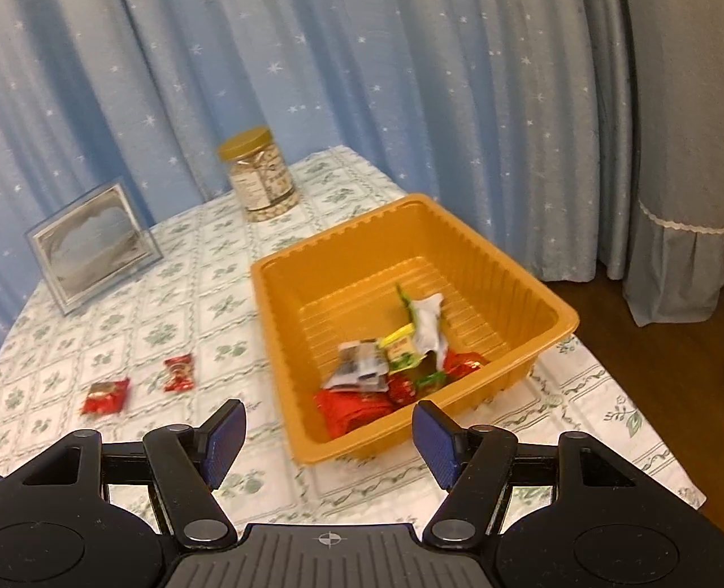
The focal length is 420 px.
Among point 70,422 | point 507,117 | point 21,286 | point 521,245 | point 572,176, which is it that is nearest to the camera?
point 70,422

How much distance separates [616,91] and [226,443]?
1.342 m

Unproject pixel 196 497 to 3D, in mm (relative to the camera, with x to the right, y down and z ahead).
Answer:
(-28, 35, 62)

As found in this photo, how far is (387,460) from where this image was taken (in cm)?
30.2

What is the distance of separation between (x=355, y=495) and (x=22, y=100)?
1.010 m

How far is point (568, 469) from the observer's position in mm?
72

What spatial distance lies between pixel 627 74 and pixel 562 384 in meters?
1.124

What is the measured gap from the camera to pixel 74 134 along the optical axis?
752 millimetres

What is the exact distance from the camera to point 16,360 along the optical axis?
57.5 cm

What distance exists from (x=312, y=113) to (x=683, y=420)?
4.248 feet

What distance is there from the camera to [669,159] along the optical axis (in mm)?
889

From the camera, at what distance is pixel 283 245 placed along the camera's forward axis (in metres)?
0.605

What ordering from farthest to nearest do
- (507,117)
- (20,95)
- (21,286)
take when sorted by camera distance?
(507,117)
(21,286)
(20,95)

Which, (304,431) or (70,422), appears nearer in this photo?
(304,431)

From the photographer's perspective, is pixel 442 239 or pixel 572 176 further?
pixel 572 176

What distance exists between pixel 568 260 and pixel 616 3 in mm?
904

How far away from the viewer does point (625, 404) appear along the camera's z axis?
0.895ft

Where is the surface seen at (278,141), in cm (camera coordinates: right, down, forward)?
(-18.1, -34.3, 89.4)

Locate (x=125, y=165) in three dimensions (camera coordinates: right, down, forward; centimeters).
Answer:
(-51.1, -28.8, 79.2)

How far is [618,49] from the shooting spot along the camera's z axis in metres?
0.889

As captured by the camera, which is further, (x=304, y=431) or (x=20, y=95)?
(x=20, y=95)

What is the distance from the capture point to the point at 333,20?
82.7 centimetres

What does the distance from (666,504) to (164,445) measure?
10.2cm
